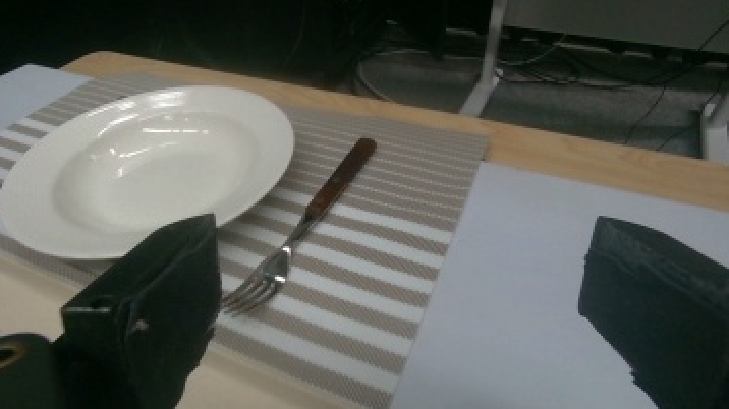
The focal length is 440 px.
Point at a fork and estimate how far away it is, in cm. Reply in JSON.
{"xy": [261, 285], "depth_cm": 28.5}
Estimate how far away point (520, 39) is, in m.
1.96
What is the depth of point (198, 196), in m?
0.34
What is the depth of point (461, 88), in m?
1.76
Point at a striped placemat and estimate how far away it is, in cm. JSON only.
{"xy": [330, 332], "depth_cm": 26.0}
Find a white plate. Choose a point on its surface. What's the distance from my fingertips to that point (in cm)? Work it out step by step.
Where the fingertips would meet: at (390, 241), depth ≈ 11.2 cm
White plate: at (178, 153), depth ≈ 38.4 cm
Ahead = object depth - fingertip depth = 38.4 - 11.2 = 27.2 cm
Right of the fingertips ≈ -16.3 cm
Down from the fingertips ≈ -6.0 cm
Total distance = √(ahead² + right² + down²) = √(27.2² + (-16.3)² + (-6.0)²) = 32.3 cm
